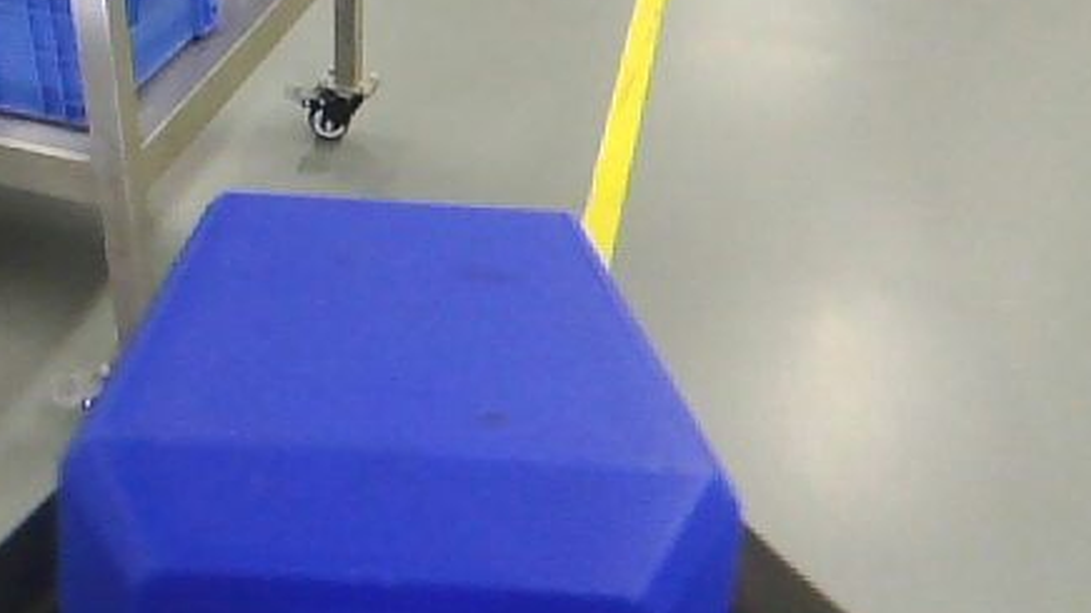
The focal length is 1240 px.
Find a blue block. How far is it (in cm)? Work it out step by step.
Location: (394, 474)
Edge pixels: (63, 538), (739, 534)
Size in the image = sqrt((739 - 63)^2 + (538 - 534)^2) = 676 px
True size ≈ 4.7 cm
Distance from the camera = focal length * true size / size in the image = 1240 * 4.7 / 676 = 8.6 cm
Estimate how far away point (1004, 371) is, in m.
1.65
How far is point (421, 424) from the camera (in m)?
0.09
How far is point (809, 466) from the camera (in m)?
1.50
